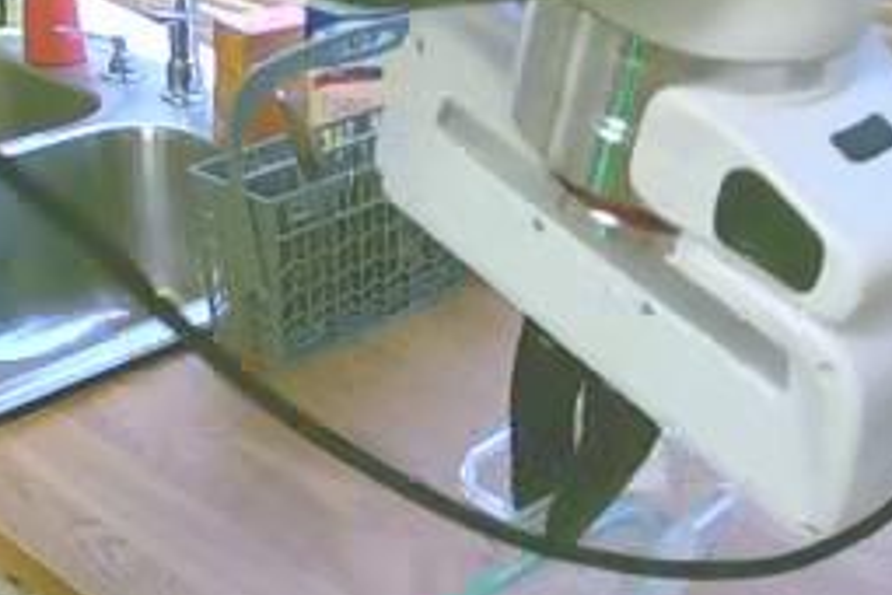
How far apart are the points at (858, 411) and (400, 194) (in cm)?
18.4
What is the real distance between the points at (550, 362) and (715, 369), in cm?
7.8
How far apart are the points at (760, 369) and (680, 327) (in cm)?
2.7
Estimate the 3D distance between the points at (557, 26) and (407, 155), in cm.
11.9
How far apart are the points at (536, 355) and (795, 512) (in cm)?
10.9
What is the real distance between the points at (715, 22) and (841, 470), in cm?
11.8
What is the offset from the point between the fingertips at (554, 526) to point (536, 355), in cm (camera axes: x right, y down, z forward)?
-0.9, -6.1, -4.8
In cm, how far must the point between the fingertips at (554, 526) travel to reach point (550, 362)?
7.9
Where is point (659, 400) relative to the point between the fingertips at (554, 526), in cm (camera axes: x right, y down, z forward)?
2.4, -4.8, -9.7
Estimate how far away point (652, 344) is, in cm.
38.9
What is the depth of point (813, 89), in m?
0.328
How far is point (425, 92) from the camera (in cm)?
42.6
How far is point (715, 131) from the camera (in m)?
0.320
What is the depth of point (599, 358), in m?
0.410
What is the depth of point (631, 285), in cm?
38.7
